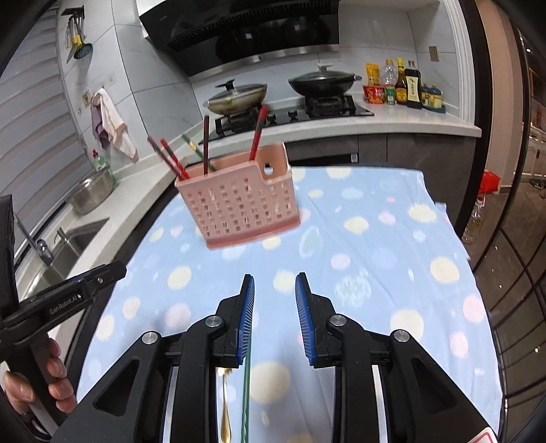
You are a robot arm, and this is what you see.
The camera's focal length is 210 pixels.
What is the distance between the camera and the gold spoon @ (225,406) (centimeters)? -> 17.8 cm, roughly.
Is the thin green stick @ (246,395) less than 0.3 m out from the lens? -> yes
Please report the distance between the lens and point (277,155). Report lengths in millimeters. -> Roughly 353 mm.
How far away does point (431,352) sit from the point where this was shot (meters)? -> 0.167 m.
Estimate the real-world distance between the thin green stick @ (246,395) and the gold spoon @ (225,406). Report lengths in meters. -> Roughly 0.031 m in a straight line.
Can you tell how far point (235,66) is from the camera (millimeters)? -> Roughly 933 mm.
